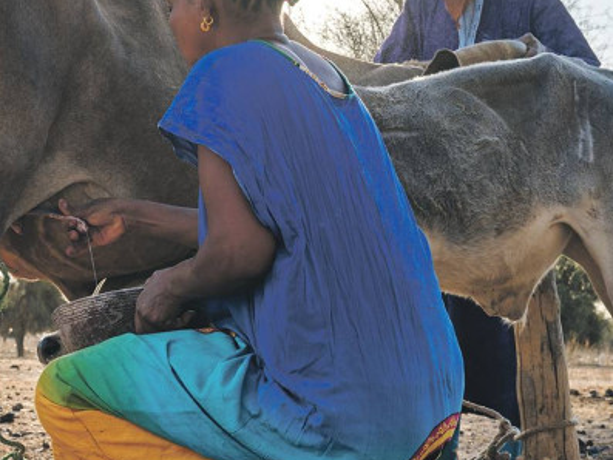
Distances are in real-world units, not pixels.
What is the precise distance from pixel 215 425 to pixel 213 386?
104mm

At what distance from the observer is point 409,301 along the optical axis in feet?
9.55

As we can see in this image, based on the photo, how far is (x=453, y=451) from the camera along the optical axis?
556 centimetres

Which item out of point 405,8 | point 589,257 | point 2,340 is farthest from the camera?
point 2,340

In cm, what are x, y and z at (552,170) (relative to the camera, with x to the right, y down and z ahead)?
(115, -28, 538)

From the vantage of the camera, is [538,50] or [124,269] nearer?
[124,269]

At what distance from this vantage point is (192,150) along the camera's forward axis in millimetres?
2995

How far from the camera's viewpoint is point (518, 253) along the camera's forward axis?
17.5 feet

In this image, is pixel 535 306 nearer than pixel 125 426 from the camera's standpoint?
No

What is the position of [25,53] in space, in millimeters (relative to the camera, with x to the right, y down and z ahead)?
(-1100, -694, 4202)

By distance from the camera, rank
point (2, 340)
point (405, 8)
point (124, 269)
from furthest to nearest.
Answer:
point (2, 340) > point (405, 8) > point (124, 269)

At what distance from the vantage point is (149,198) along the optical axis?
462cm

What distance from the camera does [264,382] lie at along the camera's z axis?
9.45ft

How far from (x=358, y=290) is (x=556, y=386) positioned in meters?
3.53

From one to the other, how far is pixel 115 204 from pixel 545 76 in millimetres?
2827

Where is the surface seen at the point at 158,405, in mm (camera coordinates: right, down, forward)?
(-393, 464, 2898)

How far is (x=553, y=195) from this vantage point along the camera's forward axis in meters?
5.39

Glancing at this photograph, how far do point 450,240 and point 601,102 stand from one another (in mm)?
1272

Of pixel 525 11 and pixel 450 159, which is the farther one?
pixel 525 11

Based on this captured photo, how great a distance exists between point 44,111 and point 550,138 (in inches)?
97.1

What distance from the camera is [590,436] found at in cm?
932

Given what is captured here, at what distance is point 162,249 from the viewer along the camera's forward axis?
3931 mm

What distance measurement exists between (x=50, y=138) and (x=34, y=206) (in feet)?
0.93
